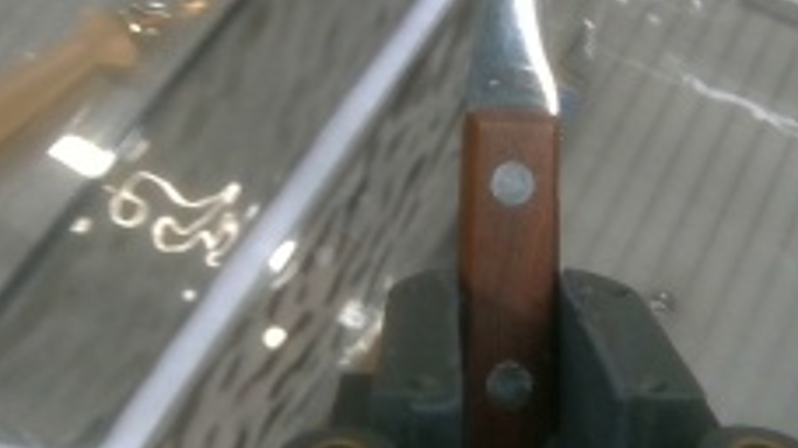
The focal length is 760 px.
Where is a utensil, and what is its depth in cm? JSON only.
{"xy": [505, 236], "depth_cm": 8.6}
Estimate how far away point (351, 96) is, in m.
0.249
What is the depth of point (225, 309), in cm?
22.5
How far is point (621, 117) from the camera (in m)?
0.248
